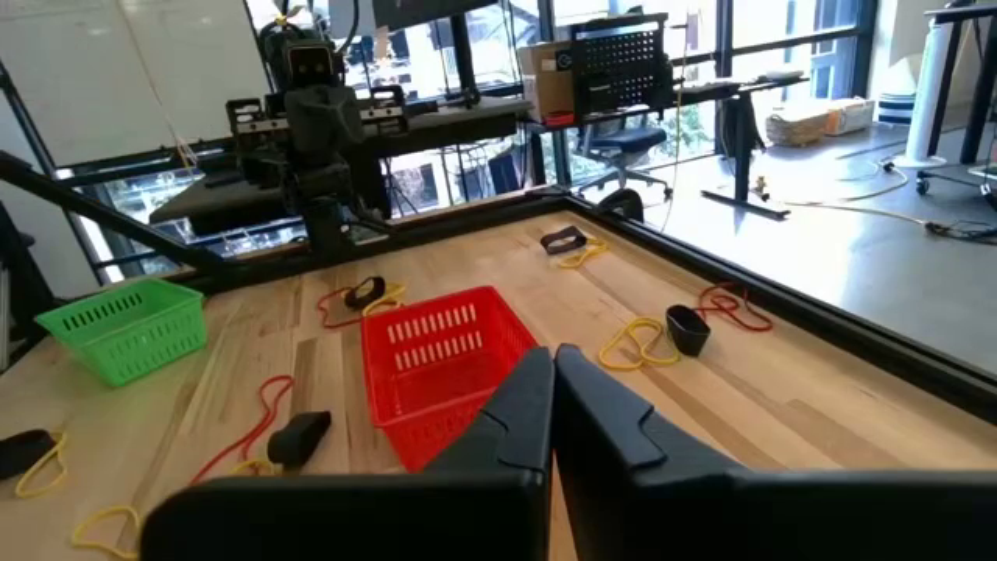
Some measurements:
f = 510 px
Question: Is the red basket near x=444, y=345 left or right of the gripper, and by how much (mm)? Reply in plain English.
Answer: The sideways correction needed to align the end effector with the red basket is 67 mm left.

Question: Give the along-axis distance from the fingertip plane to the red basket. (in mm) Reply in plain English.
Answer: The along-axis distance from the fingertips to the red basket works out to 292 mm.

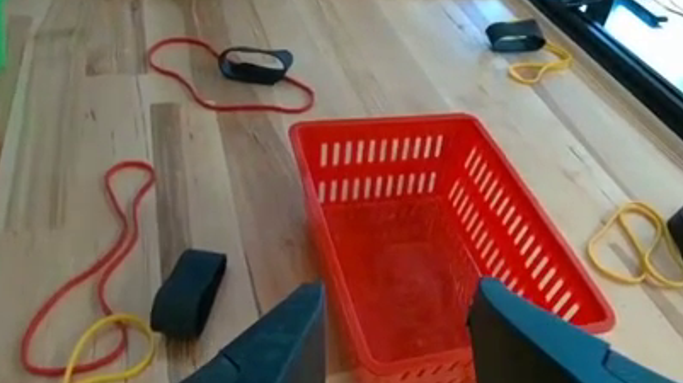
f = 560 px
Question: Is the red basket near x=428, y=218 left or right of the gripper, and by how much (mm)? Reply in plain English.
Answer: The sideways correction needed to align the end effector with the red basket is 34 mm right.

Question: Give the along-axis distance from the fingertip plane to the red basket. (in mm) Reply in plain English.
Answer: The along-axis distance from the fingertips to the red basket works out to 219 mm.

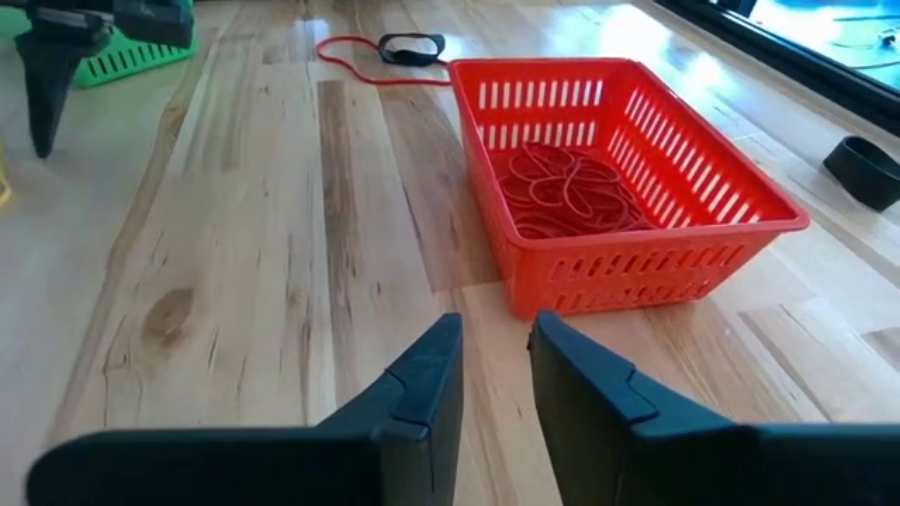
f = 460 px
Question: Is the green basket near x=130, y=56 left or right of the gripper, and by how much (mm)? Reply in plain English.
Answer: The sideways correction needed to align the end effector with the green basket near x=130, y=56 is 254 mm left.

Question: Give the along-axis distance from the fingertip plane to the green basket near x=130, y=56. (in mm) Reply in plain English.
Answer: The along-axis distance from the fingertips to the green basket near x=130, y=56 works out to 266 mm.

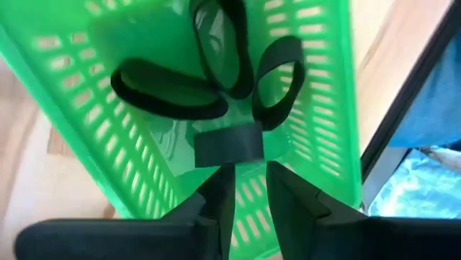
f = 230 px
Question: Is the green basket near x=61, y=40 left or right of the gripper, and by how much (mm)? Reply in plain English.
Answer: The sideways correction needed to align the end effector with the green basket is 74 mm left.

